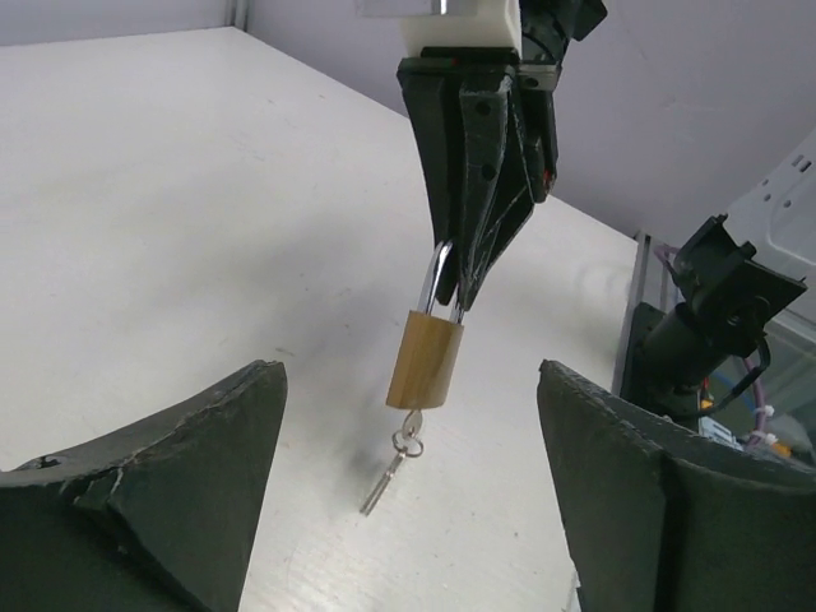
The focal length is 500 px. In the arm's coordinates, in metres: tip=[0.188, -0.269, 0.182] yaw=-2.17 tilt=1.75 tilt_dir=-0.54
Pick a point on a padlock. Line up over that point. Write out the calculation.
Padlock: pixel (431, 338)
Spot straight below the gripper: (310, 585)
Error right in the picture ≈ 0.031 m
Error up in the picture ≈ 0.090 m
Picture right, in the arm's axes = (cos(yaw), sin(yaw)) = (cos(-2.17), sin(-2.17)) = (-0.564, -0.826)
Picture up, in the arm's axes = (-sin(yaw), cos(yaw)) = (0.826, -0.564)
Move = error right × picture right + error up × picture up = 0.031 × (-0.564, -0.826) + 0.090 × (0.826, -0.564) = (0.057, -0.076) m
Goal = tip + move = (0.188, -0.269) + (0.057, -0.076) = (0.245, -0.345) m
Distance to move = √(0.057² + (-0.076)²) = 0.095 m
Already lined up (within 0.02 m)? 0.095 ≥ 0.02, so no
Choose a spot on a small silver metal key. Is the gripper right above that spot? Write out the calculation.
Small silver metal key: pixel (409, 446)
Spot straight below the gripper: (310, 585)
Error right in the picture ≈ 0.047 m
Error up in the picture ≈ 0.083 m
Picture right, in the arm's axes = (cos(yaw), sin(yaw)) = (cos(-2.17), sin(-2.17)) = (-0.564, -0.826)
Picture up, in the arm's axes = (-sin(yaw), cos(yaw)) = (0.826, -0.564)
Move = error right × picture right + error up × picture up = 0.047 × (-0.564, -0.826) + 0.083 × (0.826, -0.564) = (0.042, -0.086) m
Goal = tip + move = (0.188, -0.269) + (0.042, -0.086) = (0.230, -0.355) m
Distance to move = √(0.042² + (-0.086)²) = 0.096 m
Lined up (within 0.02 m)? 0.096 ≥ 0.02, so no
